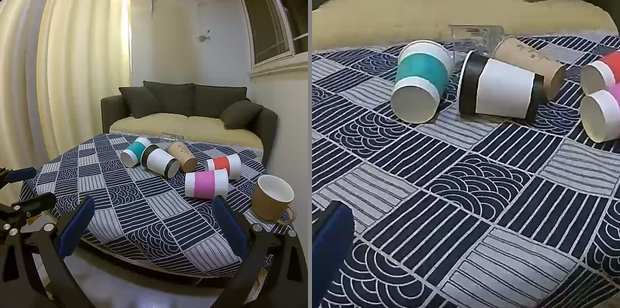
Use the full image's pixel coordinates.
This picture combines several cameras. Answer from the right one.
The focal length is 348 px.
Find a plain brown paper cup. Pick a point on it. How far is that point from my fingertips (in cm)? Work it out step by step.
Where the fingertips would meet: at (494, 198), depth ≈ 13.1 cm
Plain brown paper cup: at (533, 63), depth ≈ 43.7 cm
Ahead = object depth − fingertip depth = 43.7 − 13.1 = 30.6 cm
Right of the fingertips ≈ 5.0 cm
Down from the fingertips ≈ -9.1 cm
Distance = √(ahead² + right² + down²) = √(30.6² + 5.0² + (-9.1)²) = 32.3 cm
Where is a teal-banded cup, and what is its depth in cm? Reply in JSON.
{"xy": [421, 82], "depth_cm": 37.3}
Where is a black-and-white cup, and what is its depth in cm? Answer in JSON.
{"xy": [500, 87], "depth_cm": 38.3}
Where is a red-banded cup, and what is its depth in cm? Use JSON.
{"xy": [617, 68], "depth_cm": 43.3}
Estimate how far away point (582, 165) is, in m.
0.335
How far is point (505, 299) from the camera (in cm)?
22.3
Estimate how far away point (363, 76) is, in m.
0.507
